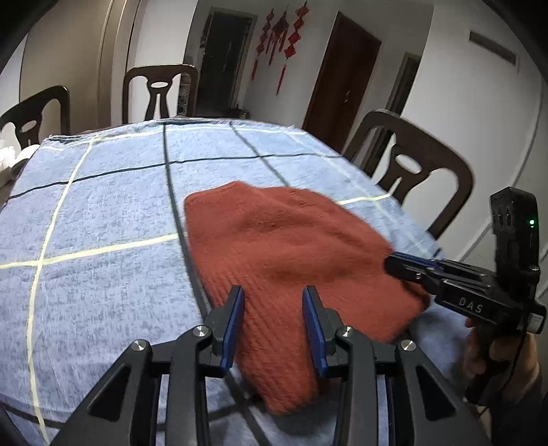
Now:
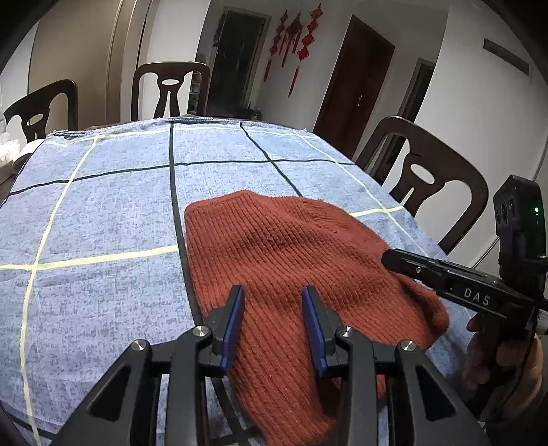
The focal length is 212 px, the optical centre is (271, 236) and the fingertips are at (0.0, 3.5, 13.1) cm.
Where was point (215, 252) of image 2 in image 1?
[213, 236]
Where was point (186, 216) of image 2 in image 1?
[185, 207]
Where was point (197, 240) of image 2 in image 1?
[195, 227]
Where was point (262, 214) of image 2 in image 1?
[253, 202]
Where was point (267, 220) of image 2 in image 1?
[258, 206]
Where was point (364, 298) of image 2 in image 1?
[350, 274]
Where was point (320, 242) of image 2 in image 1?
[306, 225]
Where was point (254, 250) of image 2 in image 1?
[248, 232]
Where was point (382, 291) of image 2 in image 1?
[367, 267]
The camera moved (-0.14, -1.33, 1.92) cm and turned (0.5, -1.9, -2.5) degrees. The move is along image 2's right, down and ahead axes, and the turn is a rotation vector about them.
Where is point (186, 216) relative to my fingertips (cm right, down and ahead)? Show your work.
In image 1: (185, 207)
Lens distortion: too large to triangulate
Estimated depth ~ 17.1 cm
Right of the camera ~ -7.3 cm
Down from the camera ~ -1.7 cm
From the fingertips = (right, down, depth) - fingertips = (-7.3, -1.7, 17.1) - (0.0, 3.5, 13.1) = (-7.3, -5.2, 4.0) cm
Would the fingertips close on that exact spot? no
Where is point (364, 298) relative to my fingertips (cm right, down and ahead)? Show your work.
In image 1: (350, 274)
Lens distortion: too large to triangulate
Estimated depth ~ 14.0 cm
Right of the camera ~ 6.9 cm
Down from the camera ~ 4.6 cm
From the fingertips = (right, down, depth) - fingertips = (6.9, 4.6, 14.0) - (0.0, 3.5, 13.1) = (6.9, 1.1, 0.9) cm
Would the fingertips close on that exact spot? no
